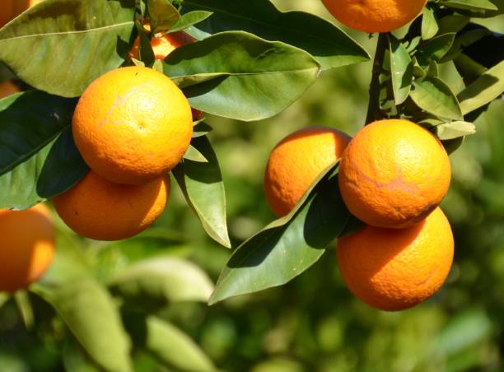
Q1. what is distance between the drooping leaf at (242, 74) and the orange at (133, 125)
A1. 8.9cm or so.

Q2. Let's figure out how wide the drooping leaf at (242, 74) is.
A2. Best guess: 5.5cm.

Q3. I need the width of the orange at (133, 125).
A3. I'd put it at 7.2cm.

